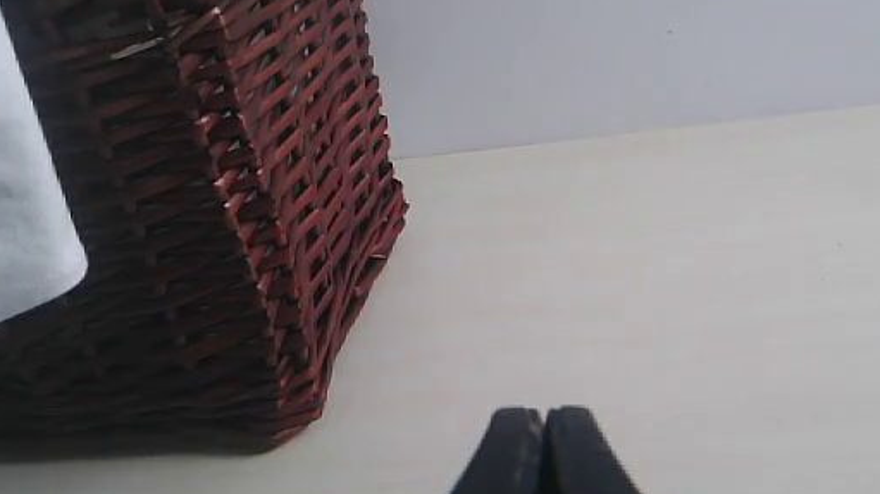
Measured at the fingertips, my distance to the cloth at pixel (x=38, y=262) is 218 millimetres.
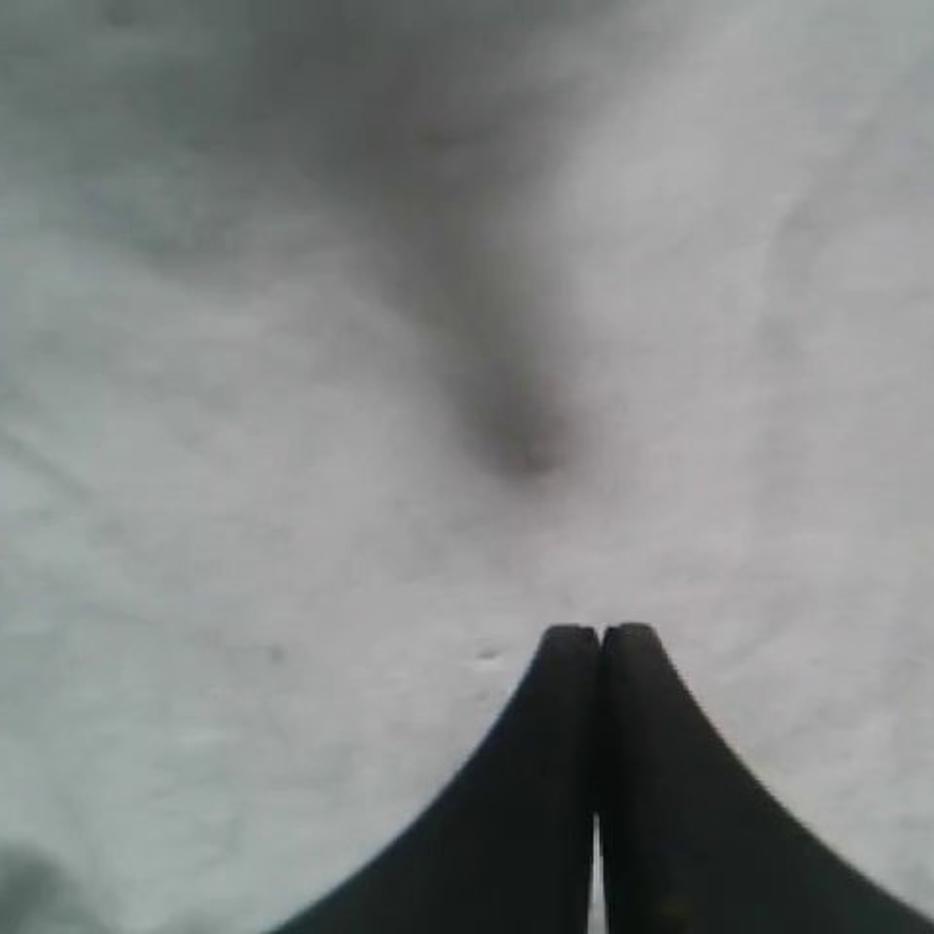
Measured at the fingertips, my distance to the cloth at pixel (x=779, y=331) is 51 millimetres.
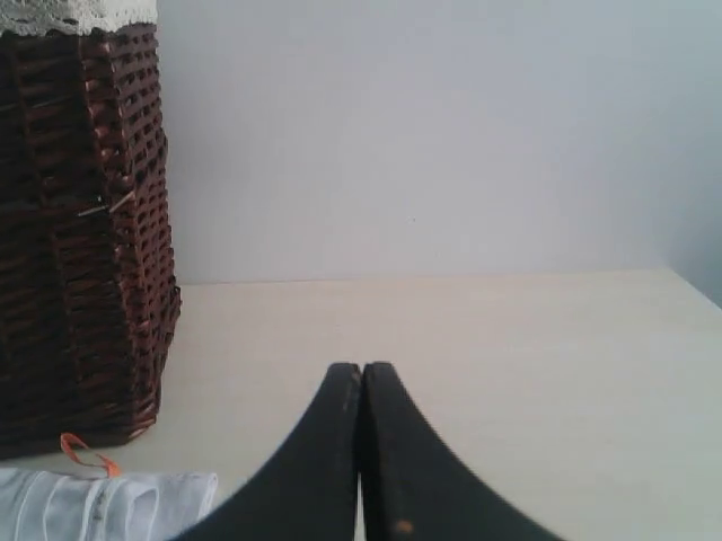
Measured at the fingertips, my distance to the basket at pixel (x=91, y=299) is 345 millimetres.
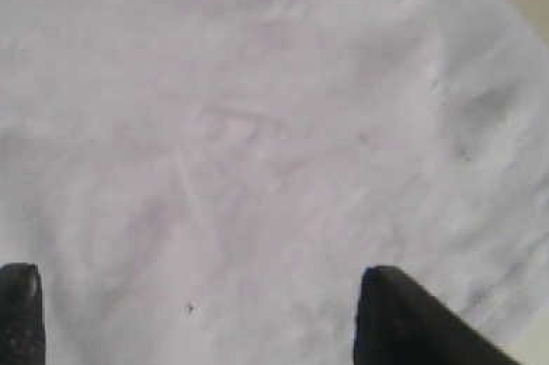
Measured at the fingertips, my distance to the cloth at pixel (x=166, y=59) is 111 millimetres.
